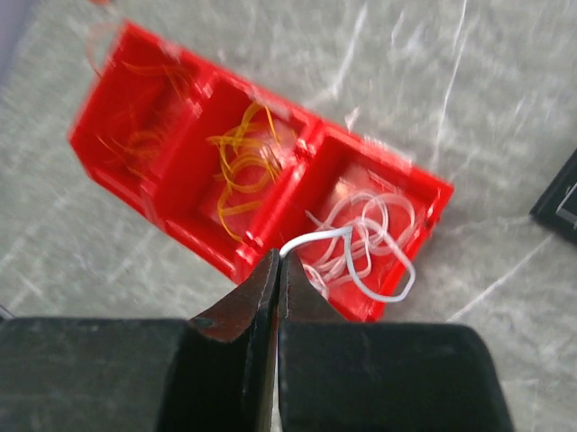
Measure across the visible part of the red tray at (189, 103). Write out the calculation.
Real size ≈ 17.4 cm
Edge pixels: (211, 262), (290, 102)
Size in the image = √((290 - 211)² + (262 - 102)²) = 178 px
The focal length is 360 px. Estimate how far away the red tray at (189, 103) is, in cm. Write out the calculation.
Distance = focal length × real size / size in the image = 360 × 17.4 / 178 = 35.2 cm
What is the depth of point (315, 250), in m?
0.36
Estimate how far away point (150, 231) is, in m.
0.43
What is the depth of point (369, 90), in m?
0.37
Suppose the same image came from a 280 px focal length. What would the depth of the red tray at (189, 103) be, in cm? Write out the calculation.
Distance = focal length × real size / size in the image = 280 × 17.4 / 178 = 27.4 cm
